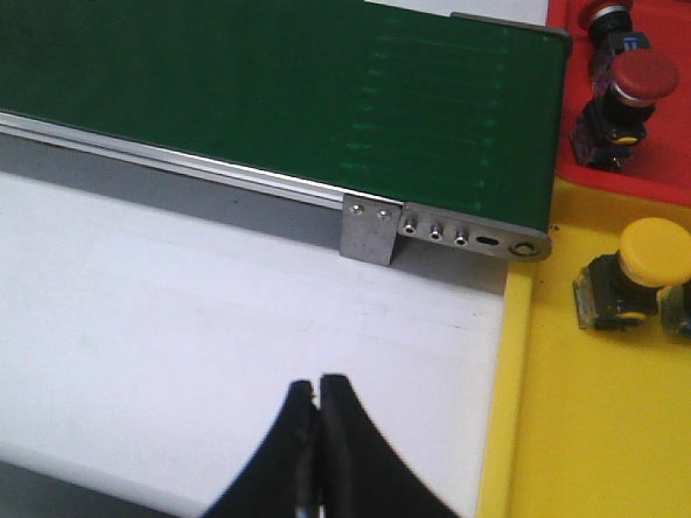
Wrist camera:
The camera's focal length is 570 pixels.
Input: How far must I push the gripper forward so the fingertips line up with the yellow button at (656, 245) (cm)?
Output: 17.7 cm
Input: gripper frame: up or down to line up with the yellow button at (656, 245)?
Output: down
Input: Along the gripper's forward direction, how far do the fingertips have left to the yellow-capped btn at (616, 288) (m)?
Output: 0.194 m
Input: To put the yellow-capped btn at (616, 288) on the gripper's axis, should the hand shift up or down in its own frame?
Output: down
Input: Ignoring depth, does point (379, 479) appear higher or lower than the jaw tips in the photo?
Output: lower
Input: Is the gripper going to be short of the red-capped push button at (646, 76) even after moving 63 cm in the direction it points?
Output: no
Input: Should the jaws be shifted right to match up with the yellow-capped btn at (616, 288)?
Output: yes
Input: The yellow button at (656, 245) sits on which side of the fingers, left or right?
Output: right
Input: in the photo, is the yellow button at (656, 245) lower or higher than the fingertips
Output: higher
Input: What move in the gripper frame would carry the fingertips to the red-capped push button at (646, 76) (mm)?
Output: right by 191 mm; up by 56 mm; forward by 263 mm
